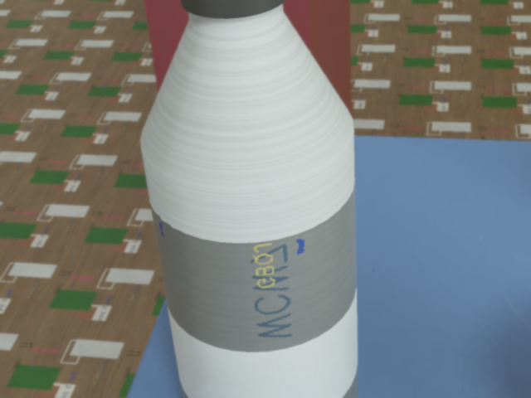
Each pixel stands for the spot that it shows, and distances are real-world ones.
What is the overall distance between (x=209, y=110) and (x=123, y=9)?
8.235 feet

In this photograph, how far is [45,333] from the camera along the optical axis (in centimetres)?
158.5

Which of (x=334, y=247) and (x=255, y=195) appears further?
(x=334, y=247)

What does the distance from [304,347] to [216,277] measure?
0.130 ft

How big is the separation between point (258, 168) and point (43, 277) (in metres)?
1.515

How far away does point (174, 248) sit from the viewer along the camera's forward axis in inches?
11.02

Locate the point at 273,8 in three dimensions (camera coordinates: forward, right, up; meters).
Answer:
(0.248, 0.002, 0.050)

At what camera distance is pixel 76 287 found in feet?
5.510

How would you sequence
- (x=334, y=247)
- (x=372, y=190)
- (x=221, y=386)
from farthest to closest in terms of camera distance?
(x=372, y=190) → (x=221, y=386) → (x=334, y=247)

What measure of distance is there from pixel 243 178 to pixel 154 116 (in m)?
0.035

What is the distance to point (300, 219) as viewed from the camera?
26.6 cm

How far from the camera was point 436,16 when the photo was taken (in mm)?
2499

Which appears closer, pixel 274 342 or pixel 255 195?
pixel 255 195

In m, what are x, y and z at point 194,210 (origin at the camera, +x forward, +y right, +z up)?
(0.264, -0.020, -0.003)

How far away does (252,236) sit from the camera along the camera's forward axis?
265 millimetres

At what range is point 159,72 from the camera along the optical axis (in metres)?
1.443

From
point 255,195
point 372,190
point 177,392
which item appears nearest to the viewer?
point 255,195

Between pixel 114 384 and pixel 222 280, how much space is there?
49.27 inches

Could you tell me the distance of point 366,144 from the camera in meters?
0.509

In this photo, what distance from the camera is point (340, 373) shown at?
1.026ft

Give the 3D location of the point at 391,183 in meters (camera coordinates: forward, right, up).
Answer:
(0.478, 0.064, 0.008)

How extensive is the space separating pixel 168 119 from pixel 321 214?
5.1cm
